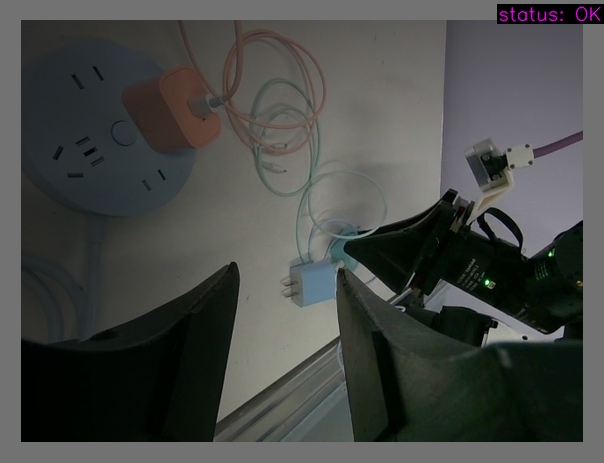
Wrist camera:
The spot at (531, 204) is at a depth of 28 in.
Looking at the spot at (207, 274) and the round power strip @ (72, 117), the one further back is the spot at (207, 274).
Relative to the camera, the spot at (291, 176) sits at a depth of 14 in.
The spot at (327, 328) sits 18 in from the camera.
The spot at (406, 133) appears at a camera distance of 23 in.
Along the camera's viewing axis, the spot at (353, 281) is 5 in out.
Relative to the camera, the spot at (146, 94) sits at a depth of 7 in.
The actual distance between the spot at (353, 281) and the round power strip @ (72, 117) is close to 7 in.
